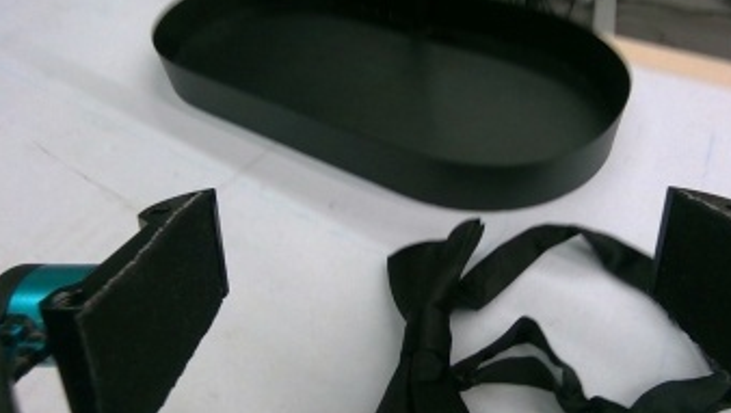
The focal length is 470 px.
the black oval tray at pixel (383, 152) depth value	21.2 centimetres
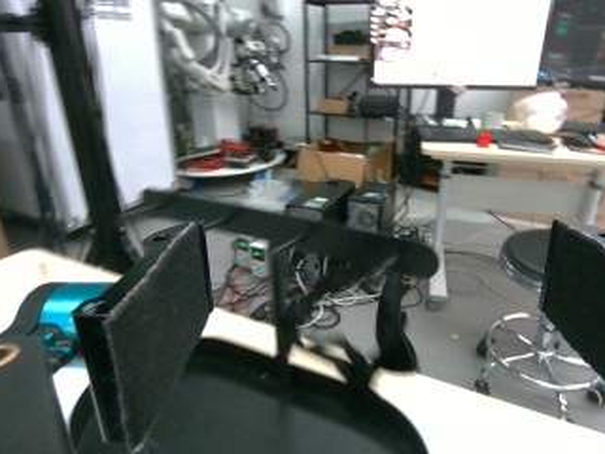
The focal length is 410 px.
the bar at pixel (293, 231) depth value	28.5 centimetres
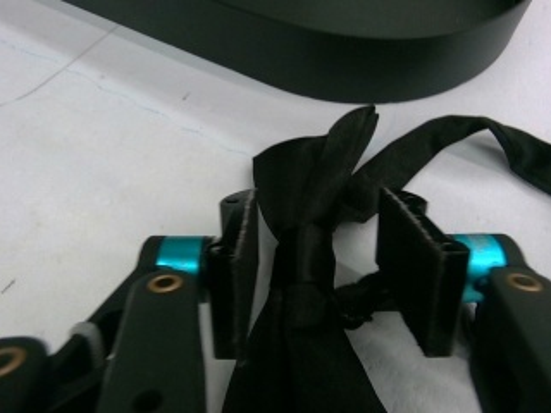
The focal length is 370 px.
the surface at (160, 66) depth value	15.9 centimetres
